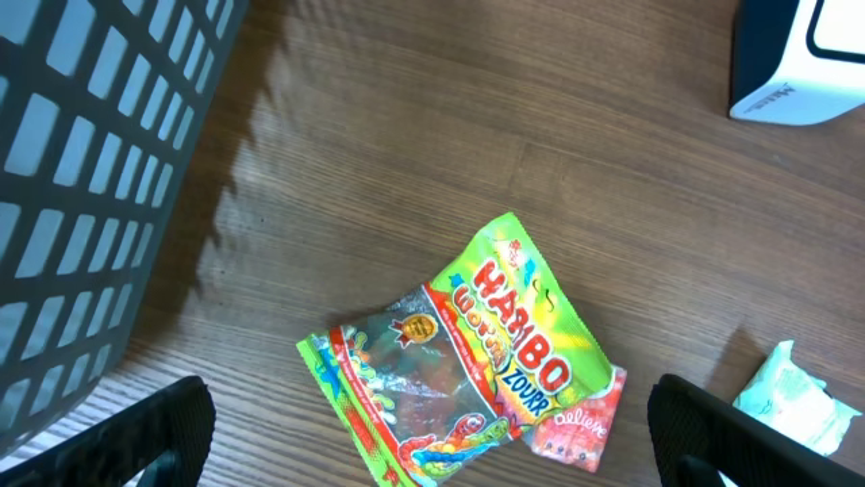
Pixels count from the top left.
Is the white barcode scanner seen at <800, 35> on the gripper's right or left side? right
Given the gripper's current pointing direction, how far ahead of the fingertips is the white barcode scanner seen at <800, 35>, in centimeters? 25.7
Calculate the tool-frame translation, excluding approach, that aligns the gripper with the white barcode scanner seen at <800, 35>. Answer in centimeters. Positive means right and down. 24.9, -7.0
